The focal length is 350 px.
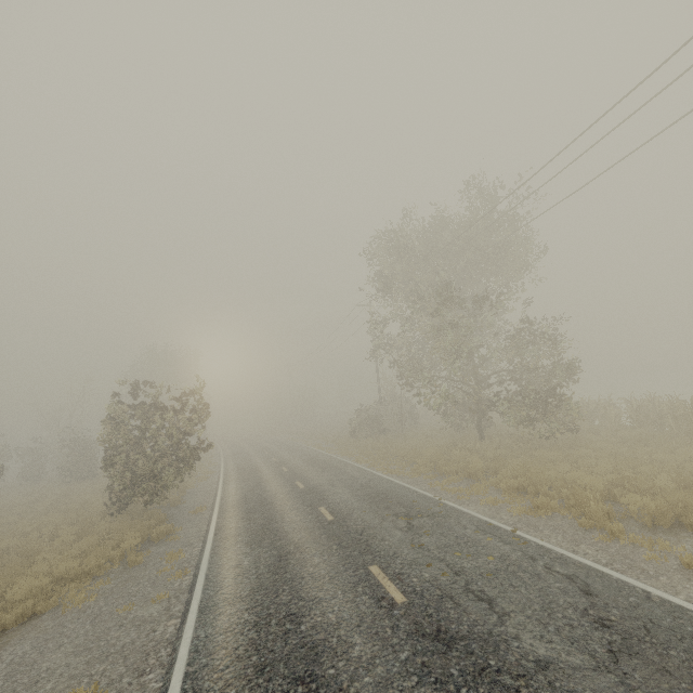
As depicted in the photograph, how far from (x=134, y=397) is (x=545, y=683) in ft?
55.7

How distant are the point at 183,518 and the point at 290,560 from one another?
8.45 meters

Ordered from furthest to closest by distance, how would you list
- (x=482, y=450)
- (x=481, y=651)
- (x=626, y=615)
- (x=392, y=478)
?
(x=482, y=450) > (x=392, y=478) > (x=626, y=615) > (x=481, y=651)

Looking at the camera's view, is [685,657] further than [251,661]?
No

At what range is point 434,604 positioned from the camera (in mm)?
5805

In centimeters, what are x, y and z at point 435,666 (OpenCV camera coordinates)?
(117, 418, 453)

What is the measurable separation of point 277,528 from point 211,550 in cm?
192

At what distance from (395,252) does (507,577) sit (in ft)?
54.7

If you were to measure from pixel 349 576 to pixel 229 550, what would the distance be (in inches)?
171

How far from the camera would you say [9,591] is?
344 inches

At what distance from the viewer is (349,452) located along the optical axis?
977 inches

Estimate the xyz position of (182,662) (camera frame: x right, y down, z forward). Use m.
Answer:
(-2.62, 5.04, 5.53)

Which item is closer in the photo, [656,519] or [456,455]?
[656,519]

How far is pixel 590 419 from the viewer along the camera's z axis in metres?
21.5

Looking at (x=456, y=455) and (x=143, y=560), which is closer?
(x=143, y=560)

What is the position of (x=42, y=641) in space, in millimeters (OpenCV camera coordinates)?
(-6150, 5974, 7016)

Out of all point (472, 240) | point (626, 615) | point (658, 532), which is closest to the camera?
point (626, 615)

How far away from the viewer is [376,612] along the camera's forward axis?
584cm

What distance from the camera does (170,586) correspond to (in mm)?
8539

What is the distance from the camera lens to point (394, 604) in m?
5.96

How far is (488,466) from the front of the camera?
49.2 ft

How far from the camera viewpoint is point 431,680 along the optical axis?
4.32m
